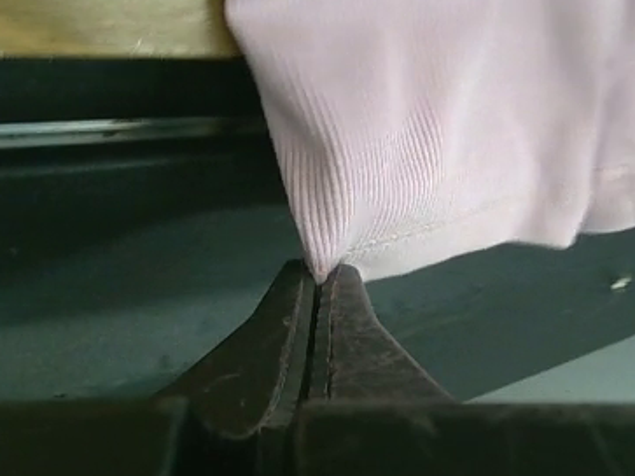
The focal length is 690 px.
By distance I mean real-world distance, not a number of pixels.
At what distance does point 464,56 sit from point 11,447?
150mm

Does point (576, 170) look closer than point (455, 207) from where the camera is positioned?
No

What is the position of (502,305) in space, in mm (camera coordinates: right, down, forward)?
(72, 26, 262)

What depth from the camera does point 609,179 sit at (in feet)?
0.686

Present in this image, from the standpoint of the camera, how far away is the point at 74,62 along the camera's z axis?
0.429ft

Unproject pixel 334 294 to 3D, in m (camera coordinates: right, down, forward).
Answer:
(0.003, 0.010, 0.120)

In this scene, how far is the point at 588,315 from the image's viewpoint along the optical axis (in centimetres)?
30.8

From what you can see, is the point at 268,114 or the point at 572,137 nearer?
the point at 268,114

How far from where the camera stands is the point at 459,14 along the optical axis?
0.162 metres

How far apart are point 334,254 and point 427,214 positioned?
34 millimetres

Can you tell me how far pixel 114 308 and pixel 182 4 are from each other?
74mm

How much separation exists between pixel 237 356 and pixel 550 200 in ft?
0.433

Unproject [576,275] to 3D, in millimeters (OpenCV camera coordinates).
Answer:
(108, 16, 281)

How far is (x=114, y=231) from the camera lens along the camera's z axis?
0.155 metres

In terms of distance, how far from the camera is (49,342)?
162mm

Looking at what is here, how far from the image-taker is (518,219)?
7.58 inches

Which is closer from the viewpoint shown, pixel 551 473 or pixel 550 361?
pixel 551 473

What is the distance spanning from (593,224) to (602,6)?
0.071 metres

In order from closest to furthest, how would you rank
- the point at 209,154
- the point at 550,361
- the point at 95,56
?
the point at 95,56 → the point at 209,154 → the point at 550,361

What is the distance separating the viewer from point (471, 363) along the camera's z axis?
0.274m

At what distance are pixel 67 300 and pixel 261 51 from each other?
71mm

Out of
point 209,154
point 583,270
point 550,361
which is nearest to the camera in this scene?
point 209,154

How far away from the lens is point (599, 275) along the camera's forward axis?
0.956ft
